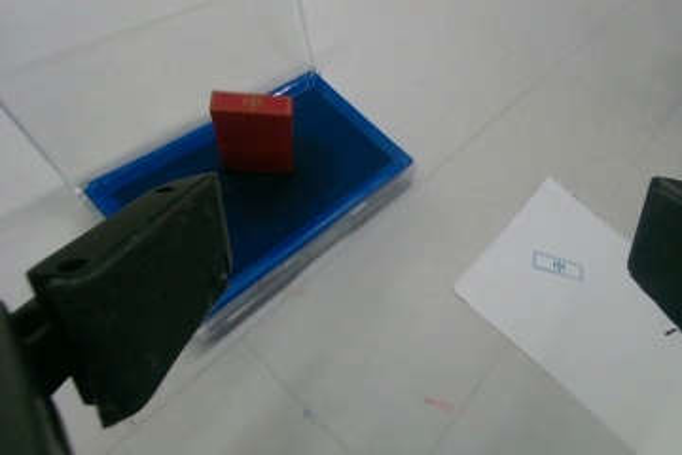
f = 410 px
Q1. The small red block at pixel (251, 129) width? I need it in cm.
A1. 3.2 centimeters

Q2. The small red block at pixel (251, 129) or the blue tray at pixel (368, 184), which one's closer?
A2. the small red block

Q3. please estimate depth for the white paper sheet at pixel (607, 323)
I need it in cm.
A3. 22.0 centimeters

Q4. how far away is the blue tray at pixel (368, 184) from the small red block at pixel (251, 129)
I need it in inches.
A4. 2.5 inches

